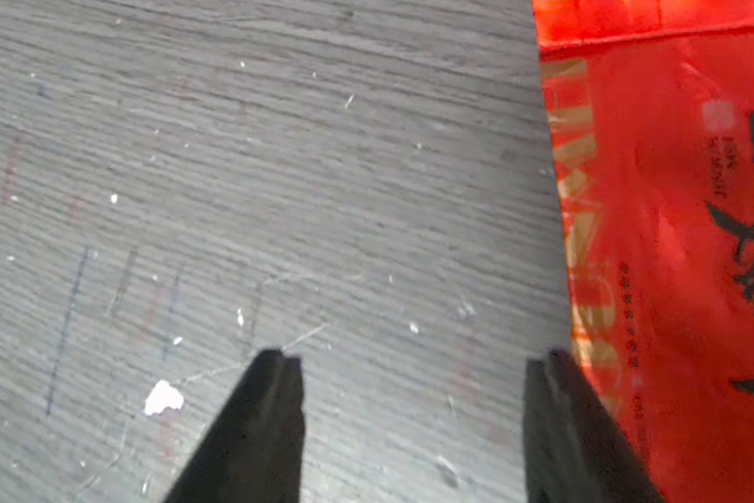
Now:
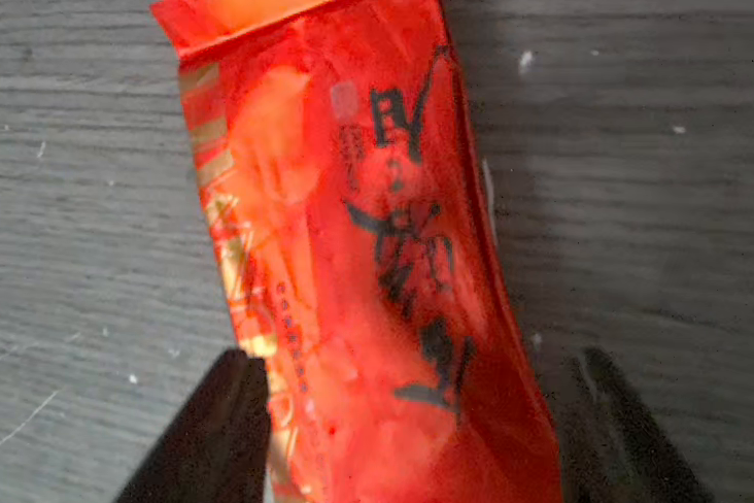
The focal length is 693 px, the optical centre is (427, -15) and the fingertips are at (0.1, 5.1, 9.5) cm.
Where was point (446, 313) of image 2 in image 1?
out of view
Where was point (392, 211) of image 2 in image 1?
out of view
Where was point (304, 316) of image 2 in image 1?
[647, 297]
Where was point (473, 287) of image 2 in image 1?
out of view
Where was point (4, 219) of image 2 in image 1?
[297, 155]
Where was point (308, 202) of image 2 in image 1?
[668, 196]
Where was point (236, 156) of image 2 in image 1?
[599, 141]
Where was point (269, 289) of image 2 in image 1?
[613, 265]
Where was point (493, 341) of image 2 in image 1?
out of view
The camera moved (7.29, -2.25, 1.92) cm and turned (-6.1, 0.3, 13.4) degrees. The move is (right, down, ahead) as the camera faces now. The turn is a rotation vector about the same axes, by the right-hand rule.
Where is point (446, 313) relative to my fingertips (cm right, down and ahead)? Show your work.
Same point in image 1: out of view, so can't triangulate
Estimated depth ≈ 10.9 cm
Right of the camera ≈ 0.3 cm
Down from the camera ≈ 4.8 cm
Offset = (right, down, depth) − fingertips = (0.3, 4.8, 10.9) − (0.1, 5.1, 9.5) = (0.2, -0.3, 1.4) cm
If I closed now, would that point be between the fingertips? maybe
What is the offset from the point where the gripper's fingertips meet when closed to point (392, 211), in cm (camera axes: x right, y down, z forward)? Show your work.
Same point in image 1: out of view, so can't triangulate
Estimated depth ≈ 11.3 cm
Right of the camera ≈ -0.6 cm
Down from the camera ≈ 3.4 cm
Offset = (right, down, depth) − fingertips = (-0.6, 3.4, 11.3) − (0.1, 5.1, 9.5) = (-0.7, -1.7, 1.8) cm
If I closed now, would that point be between the fingertips? no
